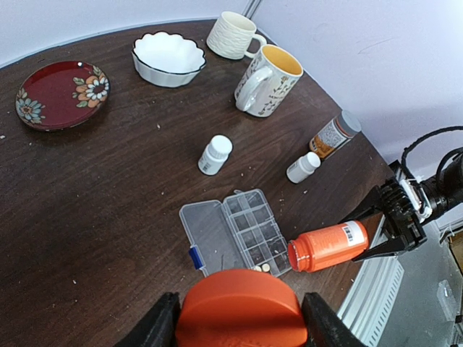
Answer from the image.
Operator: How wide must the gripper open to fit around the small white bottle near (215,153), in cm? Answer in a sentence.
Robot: The width across the small white bottle near (215,153) works out to 3.1 cm.
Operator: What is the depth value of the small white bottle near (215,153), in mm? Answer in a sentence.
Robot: In camera coordinates, the small white bottle near (215,153) has a depth of 317 mm.
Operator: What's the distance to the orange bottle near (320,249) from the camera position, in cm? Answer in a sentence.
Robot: Seen from the camera, the orange bottle near (320,249) lies at a depth of 27.8 cm.
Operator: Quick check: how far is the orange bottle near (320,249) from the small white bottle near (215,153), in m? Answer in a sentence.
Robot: The segment joining the orange bottle near (320,249) and the small white bottle near (215,153) has a length of 0.180 m.
